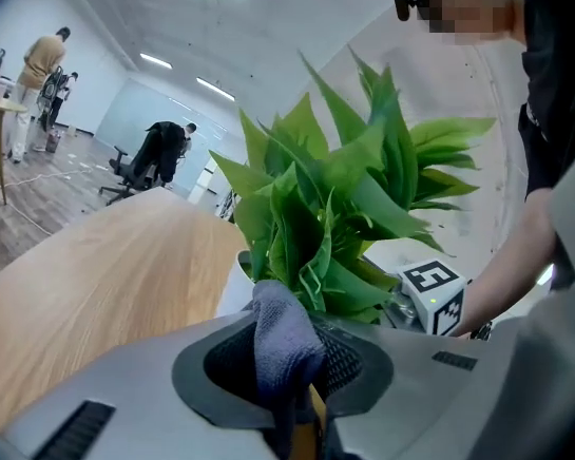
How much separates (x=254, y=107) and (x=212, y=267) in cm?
525.8

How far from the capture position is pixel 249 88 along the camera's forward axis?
3.465 meters

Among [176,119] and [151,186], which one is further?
[176,119]

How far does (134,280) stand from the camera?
14.9 cm

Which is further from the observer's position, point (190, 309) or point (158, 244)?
point (158, 244)

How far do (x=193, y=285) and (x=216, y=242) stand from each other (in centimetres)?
22.4

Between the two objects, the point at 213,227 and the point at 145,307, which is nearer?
the point at 145,307

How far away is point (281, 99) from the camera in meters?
3.494

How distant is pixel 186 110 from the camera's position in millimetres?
3693

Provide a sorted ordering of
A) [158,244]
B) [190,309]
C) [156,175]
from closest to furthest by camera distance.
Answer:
[190,309]
[158,244]
[156,175]

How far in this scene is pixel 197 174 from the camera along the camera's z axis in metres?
4.509

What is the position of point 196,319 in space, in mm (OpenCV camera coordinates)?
(-115, 115, 169)

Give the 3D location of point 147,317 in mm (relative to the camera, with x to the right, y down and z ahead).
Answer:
(-153, 95, 124)

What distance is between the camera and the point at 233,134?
4.646 m

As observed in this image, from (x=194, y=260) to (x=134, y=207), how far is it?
22.0cm

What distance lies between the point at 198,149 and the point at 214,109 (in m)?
1.386

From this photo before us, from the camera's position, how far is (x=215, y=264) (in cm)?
32.0

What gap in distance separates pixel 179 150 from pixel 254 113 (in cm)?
368.8

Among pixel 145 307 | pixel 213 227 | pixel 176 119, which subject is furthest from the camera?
pixel 176 119

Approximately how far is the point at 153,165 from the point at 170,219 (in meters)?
1.767

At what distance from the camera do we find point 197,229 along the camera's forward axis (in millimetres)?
432

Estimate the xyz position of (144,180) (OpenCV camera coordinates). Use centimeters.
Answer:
(-168.0, -59.4, 143.3)

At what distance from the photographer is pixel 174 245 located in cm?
28.3
